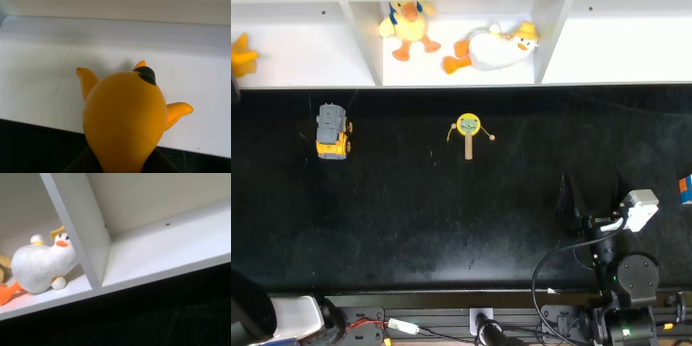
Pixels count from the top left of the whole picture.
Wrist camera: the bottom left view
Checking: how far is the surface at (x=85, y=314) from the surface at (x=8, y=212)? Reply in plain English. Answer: About 24.0 cm apart.
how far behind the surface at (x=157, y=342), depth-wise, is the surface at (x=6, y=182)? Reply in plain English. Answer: Depth difference is 10.6 cm.
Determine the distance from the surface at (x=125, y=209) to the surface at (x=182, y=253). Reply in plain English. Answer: About 18.4 cm, straight-line.
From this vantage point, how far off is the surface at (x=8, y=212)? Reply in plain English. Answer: That's 44.0 cm.
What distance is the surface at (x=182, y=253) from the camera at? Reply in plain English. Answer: About 32.7 cm from the camera.
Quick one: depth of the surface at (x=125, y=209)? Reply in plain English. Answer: It's about 47.1 cm away.
